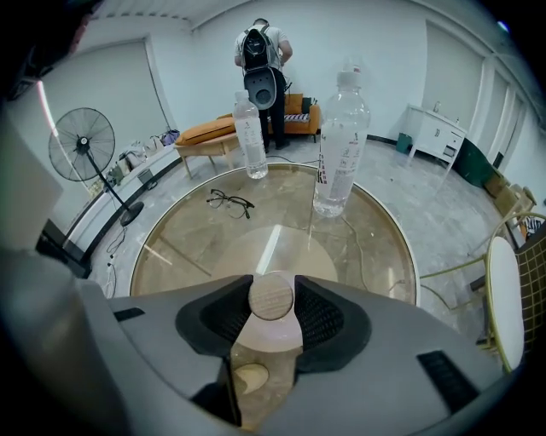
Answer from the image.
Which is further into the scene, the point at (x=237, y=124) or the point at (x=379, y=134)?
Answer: The point at (x=379, y=134).
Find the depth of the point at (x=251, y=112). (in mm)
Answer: 249 millimeters.
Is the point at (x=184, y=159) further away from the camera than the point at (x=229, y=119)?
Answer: Yes.
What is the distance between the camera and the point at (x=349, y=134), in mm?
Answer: 129 millimeters.
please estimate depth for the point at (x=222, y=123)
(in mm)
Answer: 866 millimeters.
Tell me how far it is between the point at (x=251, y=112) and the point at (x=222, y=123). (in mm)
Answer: 860 millimeters.
